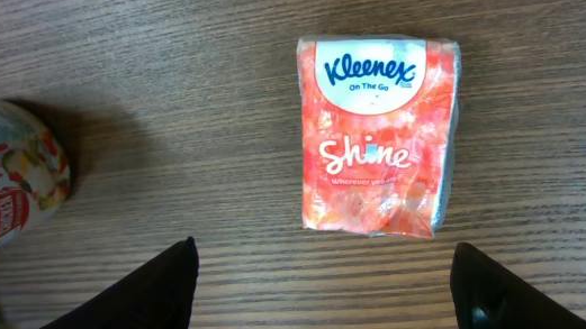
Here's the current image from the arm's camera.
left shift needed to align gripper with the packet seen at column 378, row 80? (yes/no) No.
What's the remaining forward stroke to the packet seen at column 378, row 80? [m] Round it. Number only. 0.04
